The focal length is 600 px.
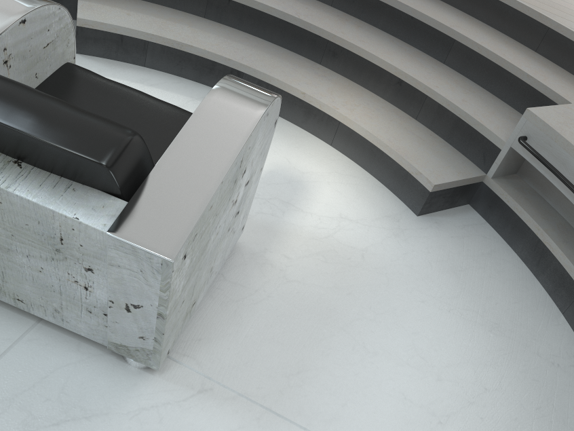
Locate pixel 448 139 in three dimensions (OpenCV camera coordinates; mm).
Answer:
(745, -351, 2763)

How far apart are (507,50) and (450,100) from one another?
1.64 feet

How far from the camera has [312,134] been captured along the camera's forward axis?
282 centimetres

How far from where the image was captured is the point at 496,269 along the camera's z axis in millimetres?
2425

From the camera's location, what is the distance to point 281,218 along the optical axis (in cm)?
228

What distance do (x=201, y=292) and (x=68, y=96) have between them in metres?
0.68

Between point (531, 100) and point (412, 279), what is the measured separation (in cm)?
116

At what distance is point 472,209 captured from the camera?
107 inches

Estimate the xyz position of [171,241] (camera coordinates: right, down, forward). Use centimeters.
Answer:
(-24, 5, 124)

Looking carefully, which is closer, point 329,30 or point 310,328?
point 310,328

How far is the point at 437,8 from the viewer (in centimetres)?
313

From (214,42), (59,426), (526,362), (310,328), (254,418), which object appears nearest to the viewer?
(59,426)

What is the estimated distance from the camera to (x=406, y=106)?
2.87 meters

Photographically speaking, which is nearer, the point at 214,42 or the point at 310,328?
the point at 310,328

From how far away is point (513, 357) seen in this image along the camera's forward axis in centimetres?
206

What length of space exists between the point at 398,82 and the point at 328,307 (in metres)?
1.33

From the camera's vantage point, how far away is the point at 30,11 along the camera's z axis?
1578mm

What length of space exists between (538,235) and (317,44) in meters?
1.39

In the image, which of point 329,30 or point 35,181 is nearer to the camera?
point 35,181

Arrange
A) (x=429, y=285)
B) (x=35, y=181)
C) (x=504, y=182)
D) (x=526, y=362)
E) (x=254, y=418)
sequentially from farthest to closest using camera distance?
1. (x=504, y=182)
2. (x=429, y=285)
3. (x=526, y=362)
4. (x=254, y=418)
5. (x=35, y=181)

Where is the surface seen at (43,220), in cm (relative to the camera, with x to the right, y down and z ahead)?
(-51, 1, 128)

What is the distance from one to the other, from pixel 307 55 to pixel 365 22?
1.32 feet

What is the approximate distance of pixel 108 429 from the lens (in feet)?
4.84
